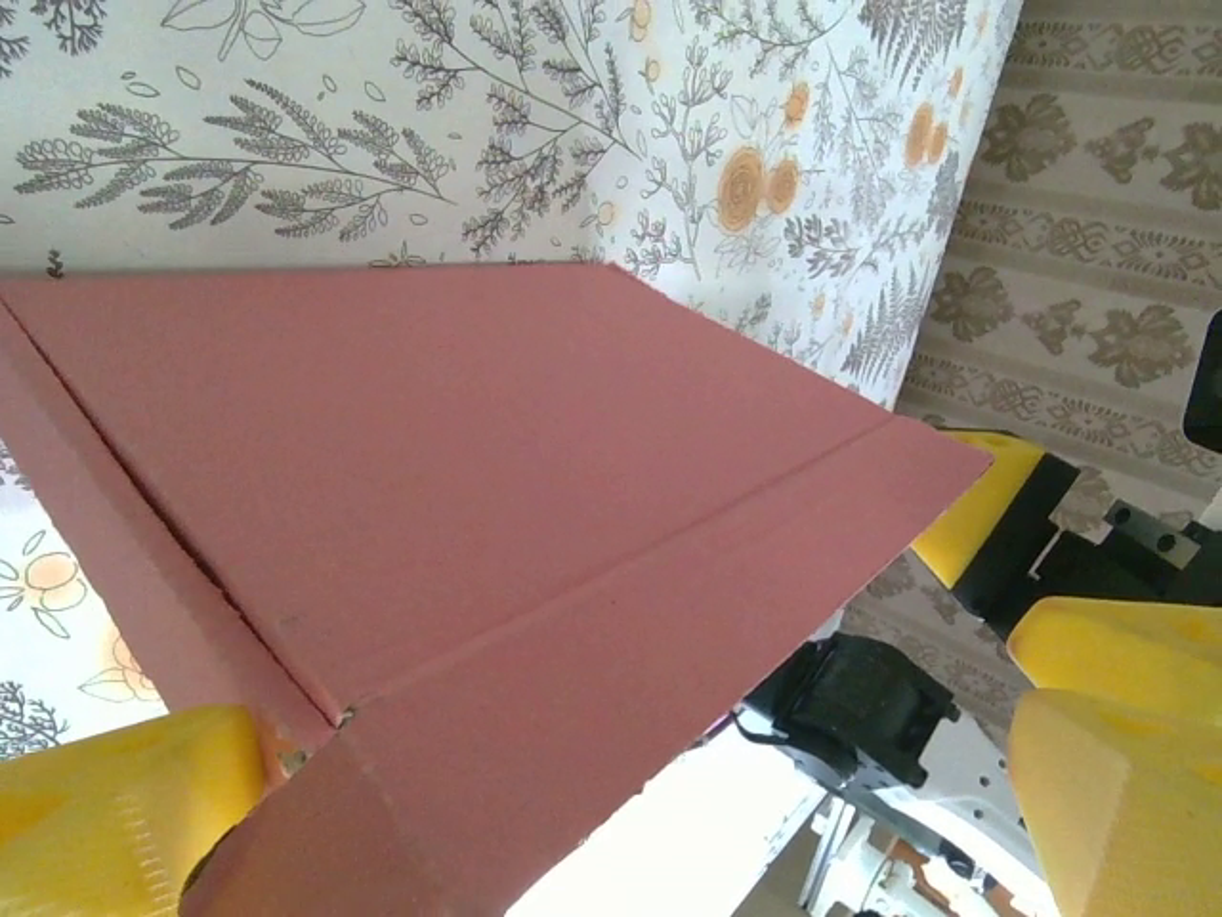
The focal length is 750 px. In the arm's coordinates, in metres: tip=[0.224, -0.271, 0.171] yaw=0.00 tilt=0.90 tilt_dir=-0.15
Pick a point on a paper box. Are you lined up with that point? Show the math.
Paper box: pixel (499, 520)
Spot straight below the gripper: (532, 666)
Error right in the image ≈ 0.020 m, ignoring height (the point only appears left of the landing spot because of the viewpoint)
Error up in the image ≈ 0.000 m
Image right, in the arm's axes = (cos(yaw), sin(yaw)) = (cos(0.00), sin(0.00)) = (1.000, 0.000)
Image up, in the arm's axes = (-sin(yaw), cos(yaw)) = (0.000, 1.000)
Move = error right × image right + error up × image up = 0.020 × (1.000, 0.000) + 0.000 × (0.000, 1.000) = (0.020, 0.000) m
New position = tip + move = (0.224, -0.271) + (0.020, 0.000) = (0.244, -0.271) m
Length of the move = √(0.020² + 0.000²) = 0.02000 m
Lined up (within 0.02 m)? 0.02000 ≥ 0.02, so no
